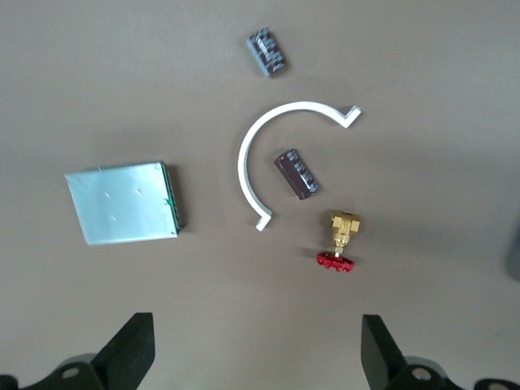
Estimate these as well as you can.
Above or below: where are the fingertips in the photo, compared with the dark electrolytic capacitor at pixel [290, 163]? below
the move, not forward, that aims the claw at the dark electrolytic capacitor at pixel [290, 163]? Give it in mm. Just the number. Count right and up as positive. [+23, +83]
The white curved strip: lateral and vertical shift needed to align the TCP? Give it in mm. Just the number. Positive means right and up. [+87, +133]
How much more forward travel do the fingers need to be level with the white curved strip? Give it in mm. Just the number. 270
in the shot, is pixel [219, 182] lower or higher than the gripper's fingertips higher
